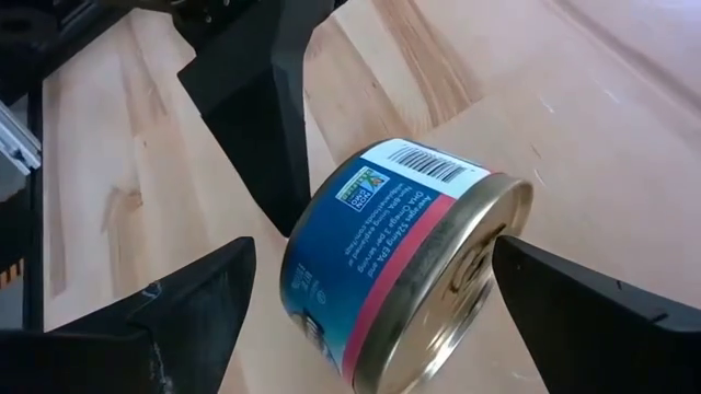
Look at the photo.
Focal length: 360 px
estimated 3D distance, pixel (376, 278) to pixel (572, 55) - 159 mm.
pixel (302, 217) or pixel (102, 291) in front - Pixel (302, 217).
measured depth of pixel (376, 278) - 83 mm.
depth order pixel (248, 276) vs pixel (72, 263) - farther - Pixel (72, 263).
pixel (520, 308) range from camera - 94 mm.
